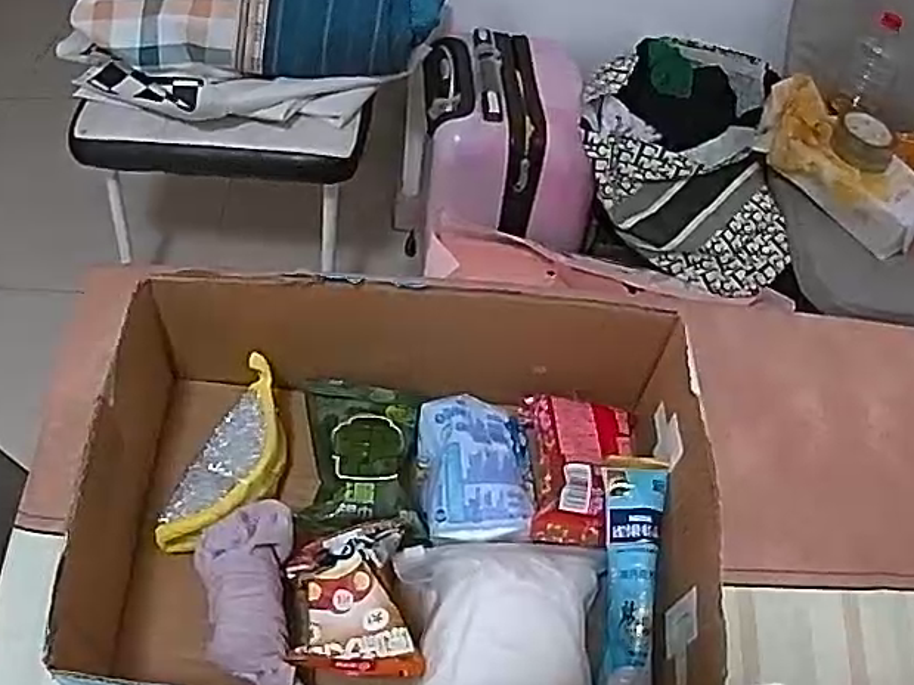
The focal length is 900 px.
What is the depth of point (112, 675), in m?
0.523
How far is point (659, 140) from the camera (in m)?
1.238
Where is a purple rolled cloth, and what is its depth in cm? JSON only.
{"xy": [245, 592], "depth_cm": 50.5}
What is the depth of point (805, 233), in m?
1.158
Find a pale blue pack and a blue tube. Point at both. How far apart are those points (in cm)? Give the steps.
Pale blue pack: at (471, 467), depth ≈ 55.7 cm
Blue tube: at (629, 592), depth ≈ 51.1 cm
Offset across the image ≈ 11.6 cm
Depth offset = 55.7 - 51.1 = 4.6 cm
Distance = sqrt(offset across the image^2 + depth offset^2) = sqrt(11.6^2 + 4.6^2) = 12.5 cm
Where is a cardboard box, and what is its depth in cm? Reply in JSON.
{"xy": [96, 515], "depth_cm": 49.8}
